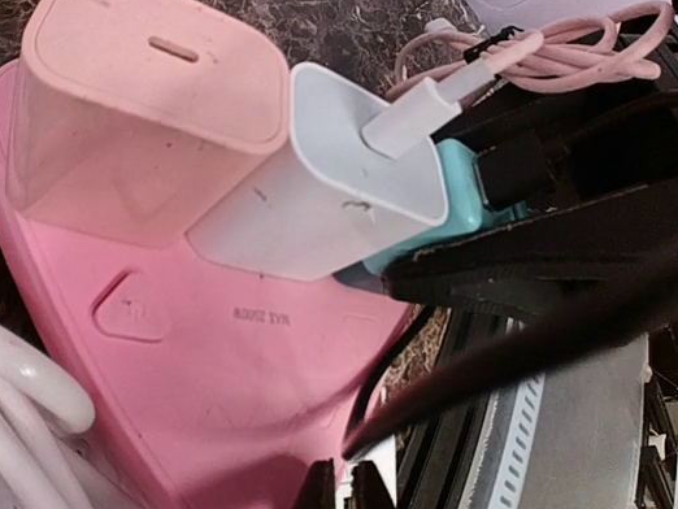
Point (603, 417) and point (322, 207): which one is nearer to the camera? Point (322, 207)
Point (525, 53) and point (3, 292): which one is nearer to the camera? Point (525, 53)
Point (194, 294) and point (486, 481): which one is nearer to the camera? Point (194, 294)
